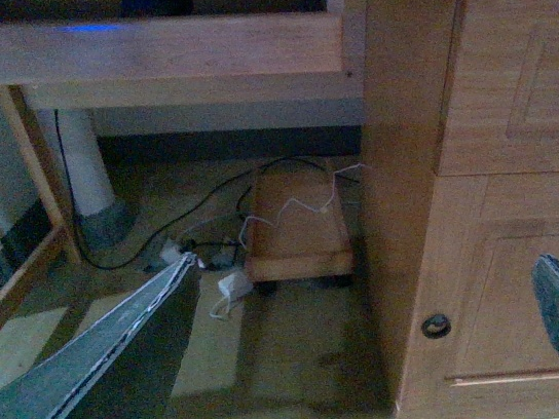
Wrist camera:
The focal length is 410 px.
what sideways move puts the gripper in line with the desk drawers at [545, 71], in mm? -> The lateral move that lines the hand up with the desk drawers at [545, 71] is 189 mm to the right.
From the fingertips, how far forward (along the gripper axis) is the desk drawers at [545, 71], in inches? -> The approach depth from the fingertips to the desk drawers at [545, 71] is about 12 in.
